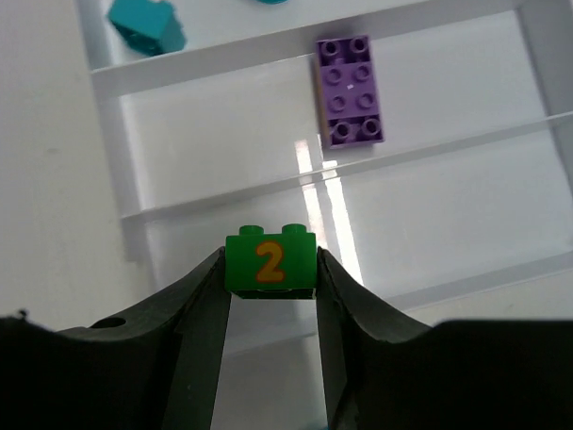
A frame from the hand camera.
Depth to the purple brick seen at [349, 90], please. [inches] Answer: 8.1 inches from the camera.
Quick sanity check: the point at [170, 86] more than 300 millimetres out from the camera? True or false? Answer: false
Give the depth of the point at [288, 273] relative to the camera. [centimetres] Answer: About 12.3 centimetres from the camera.
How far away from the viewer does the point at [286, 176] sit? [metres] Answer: Roughly 0.222 metres from the viewpoint.
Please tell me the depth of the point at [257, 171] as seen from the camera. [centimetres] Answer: I'd estimate 22.3 centimetres.
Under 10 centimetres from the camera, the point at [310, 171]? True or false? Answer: false
